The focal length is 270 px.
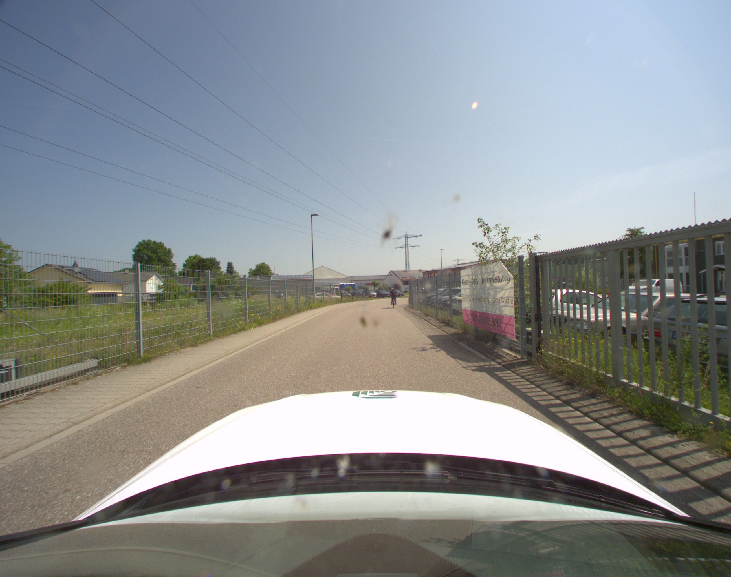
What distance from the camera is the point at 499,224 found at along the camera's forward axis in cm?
742

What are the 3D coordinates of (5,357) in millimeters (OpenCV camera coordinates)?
(-5307, 1018, 3978)

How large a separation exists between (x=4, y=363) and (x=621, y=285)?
869cm

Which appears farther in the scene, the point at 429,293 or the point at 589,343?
the point at 429,293

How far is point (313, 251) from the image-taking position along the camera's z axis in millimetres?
22734

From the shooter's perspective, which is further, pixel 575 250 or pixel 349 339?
pixel 349 339

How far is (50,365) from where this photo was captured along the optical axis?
4887 mm

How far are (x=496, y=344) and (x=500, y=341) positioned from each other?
0.15m

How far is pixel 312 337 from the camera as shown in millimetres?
8554

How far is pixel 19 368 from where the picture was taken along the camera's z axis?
4.17 m

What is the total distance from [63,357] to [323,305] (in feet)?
62.9

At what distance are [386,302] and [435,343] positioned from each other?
21.9 m

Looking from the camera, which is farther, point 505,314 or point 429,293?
point 429,293

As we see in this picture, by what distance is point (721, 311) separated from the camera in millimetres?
2598

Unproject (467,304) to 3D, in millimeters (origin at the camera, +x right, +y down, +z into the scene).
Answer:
(3045, 542, 8576)

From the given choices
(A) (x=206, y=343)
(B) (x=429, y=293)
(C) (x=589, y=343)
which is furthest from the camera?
(B) (x=429, y=293)

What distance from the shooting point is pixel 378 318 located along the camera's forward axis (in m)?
14.0

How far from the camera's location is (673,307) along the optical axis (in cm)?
302

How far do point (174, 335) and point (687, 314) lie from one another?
9252 millimetres

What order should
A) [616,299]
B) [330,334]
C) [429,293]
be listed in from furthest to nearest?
1. [429,293]
2. [330,334]
3. [616,299]

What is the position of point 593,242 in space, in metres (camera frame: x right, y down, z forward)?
(3.23, -0.64, 3.97)

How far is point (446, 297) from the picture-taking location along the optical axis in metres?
11.0

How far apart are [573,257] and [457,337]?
4122mm
